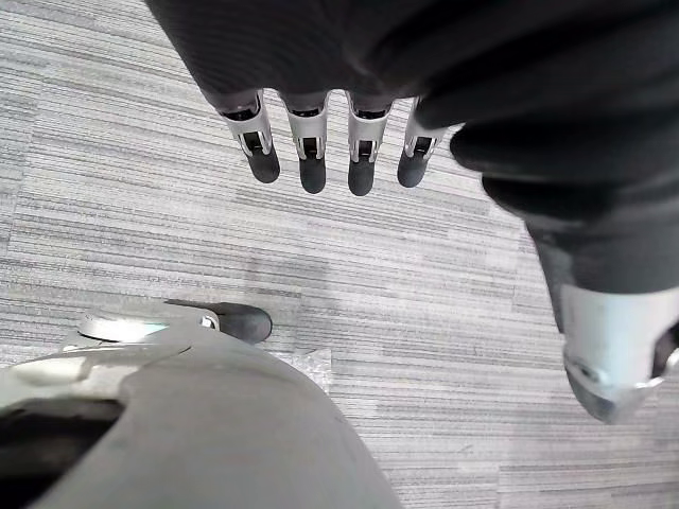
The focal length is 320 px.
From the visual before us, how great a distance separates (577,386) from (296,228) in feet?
1.700

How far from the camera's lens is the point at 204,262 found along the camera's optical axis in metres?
0.547

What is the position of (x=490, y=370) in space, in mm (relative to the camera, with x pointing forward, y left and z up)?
(658, -289, -216)

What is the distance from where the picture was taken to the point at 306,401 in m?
0.152

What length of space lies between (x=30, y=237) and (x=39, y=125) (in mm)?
177

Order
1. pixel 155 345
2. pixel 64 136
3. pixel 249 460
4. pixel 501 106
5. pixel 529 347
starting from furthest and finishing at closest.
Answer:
pixel 529 347, pixel 64 136, pixel 155 345, pixel 249 460, pixel 501 106

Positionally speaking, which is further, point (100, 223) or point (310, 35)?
point (100, 223)

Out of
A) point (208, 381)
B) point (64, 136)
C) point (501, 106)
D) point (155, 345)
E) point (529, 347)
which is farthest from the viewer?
point (529, 347)

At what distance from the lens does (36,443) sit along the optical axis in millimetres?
97

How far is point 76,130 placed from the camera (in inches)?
20.36

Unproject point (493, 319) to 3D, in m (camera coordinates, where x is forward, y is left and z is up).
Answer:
(0.667, -0.299, -0.114)

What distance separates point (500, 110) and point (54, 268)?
65.4 centimetres

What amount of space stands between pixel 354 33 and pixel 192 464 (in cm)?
11.9

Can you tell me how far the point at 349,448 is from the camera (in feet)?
0.461

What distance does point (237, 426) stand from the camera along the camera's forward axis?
4.56 inches

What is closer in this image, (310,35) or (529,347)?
(310,35)

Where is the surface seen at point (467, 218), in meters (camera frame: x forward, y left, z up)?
(0.667, -0.245, 0.093)

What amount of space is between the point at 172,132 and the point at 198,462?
1.930 ft

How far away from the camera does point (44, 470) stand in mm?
91

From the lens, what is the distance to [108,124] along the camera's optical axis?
20.75 inches

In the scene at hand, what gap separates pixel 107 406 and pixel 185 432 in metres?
0.035

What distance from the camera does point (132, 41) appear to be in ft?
1.775

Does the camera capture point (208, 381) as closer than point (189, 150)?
Yes
